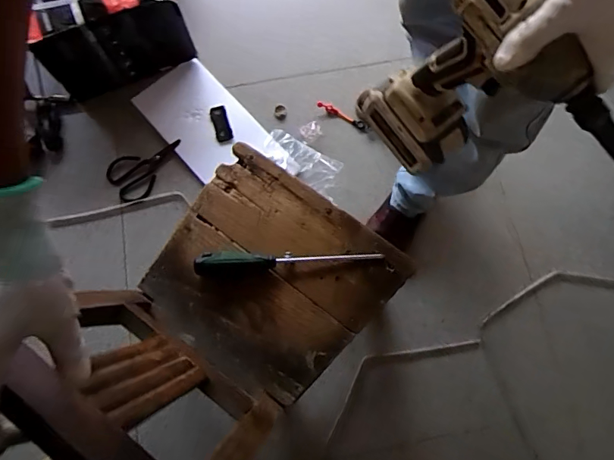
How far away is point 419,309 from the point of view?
879mm

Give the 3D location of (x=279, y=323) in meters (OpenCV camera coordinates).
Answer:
(-0.037, 0.127, 0.591)

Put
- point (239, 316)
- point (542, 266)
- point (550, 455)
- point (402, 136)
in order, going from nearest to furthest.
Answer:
point (402, 136) < point (239, 316) < point (550, 455) < point (542, 266)

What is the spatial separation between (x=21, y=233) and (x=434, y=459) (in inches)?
31.43

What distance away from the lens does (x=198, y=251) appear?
0.627 metres

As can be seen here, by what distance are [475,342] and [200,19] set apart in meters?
1.827

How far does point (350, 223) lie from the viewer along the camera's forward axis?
24.81 inches

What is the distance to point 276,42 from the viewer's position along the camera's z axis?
2.209m

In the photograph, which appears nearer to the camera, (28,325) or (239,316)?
(28,325)

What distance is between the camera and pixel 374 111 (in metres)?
0.521

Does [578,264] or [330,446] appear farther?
[578,264]

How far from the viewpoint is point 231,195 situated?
0.648 metres

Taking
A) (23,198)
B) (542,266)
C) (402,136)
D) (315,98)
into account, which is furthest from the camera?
(315,98)

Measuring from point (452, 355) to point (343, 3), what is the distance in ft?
6.617

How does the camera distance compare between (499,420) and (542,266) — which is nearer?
(499,420)

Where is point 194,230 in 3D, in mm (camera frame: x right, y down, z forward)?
(-163, 1, 635)

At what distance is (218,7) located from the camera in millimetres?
2029

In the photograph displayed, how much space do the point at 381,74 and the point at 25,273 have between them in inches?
36.20

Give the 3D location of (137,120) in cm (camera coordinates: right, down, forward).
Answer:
(-39.0, -25.1, 101.7)

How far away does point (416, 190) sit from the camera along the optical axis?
0.771 meters

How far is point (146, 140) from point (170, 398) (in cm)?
76.2

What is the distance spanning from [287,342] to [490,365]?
1.491 feet

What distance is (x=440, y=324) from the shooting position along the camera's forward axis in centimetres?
85.4
